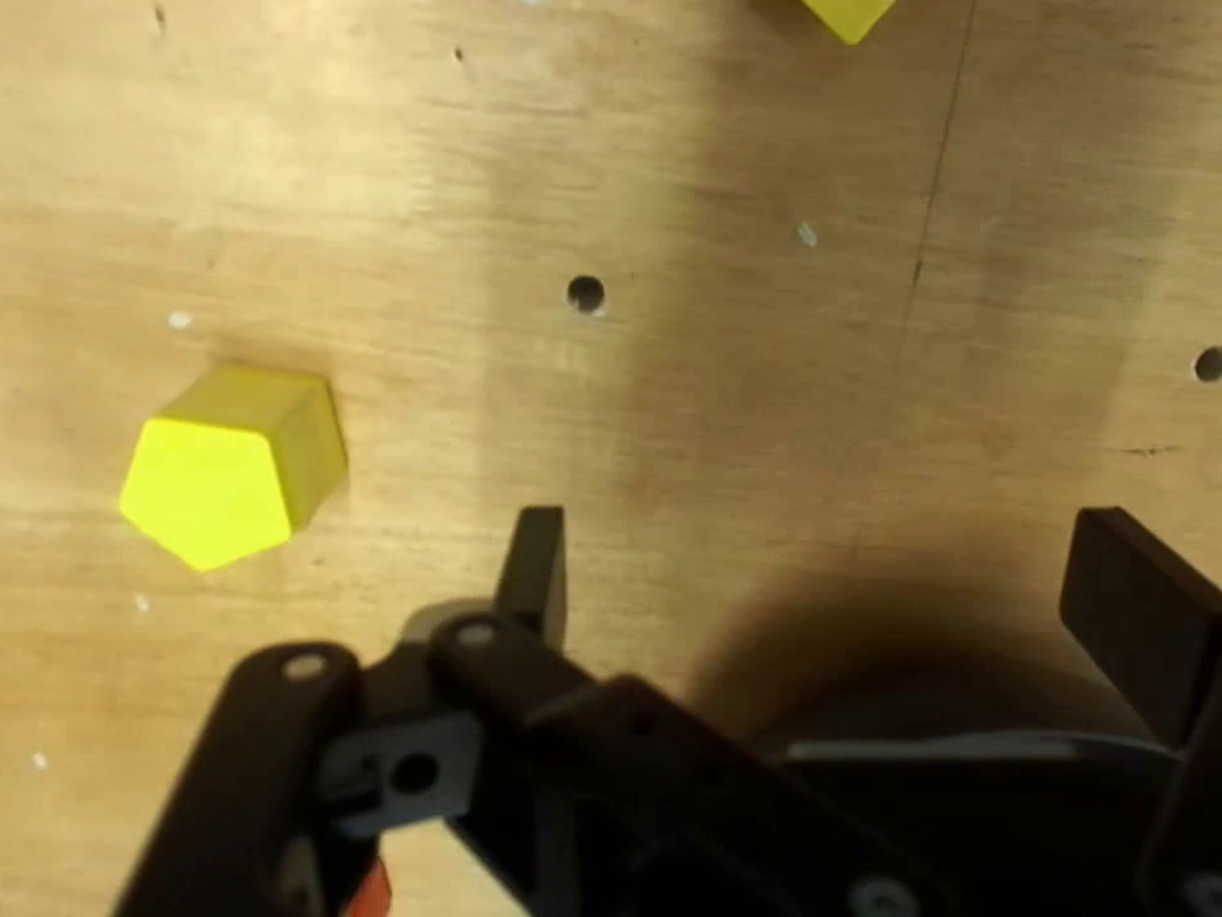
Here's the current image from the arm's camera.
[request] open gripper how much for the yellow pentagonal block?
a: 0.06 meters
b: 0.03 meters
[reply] a
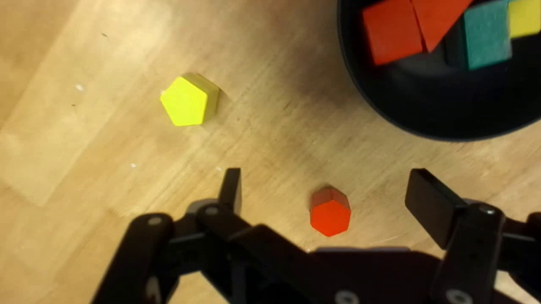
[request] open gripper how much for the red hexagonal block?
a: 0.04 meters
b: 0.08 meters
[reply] a
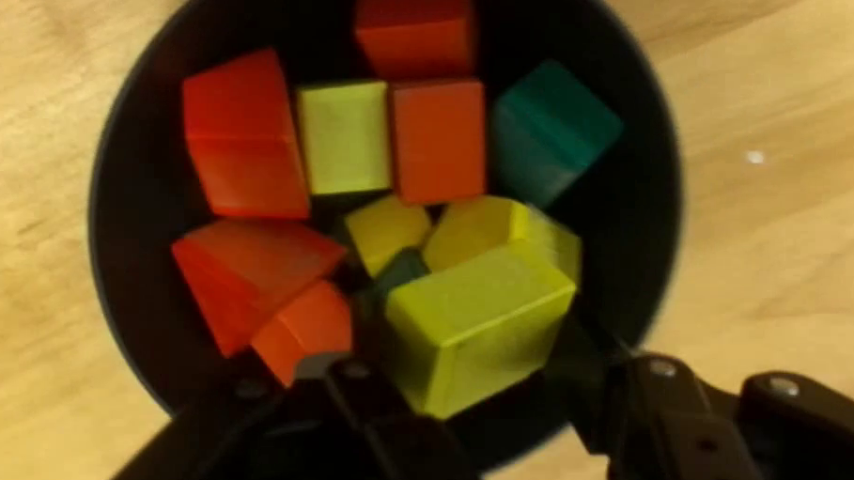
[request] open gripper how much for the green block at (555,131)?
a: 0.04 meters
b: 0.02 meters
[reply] a
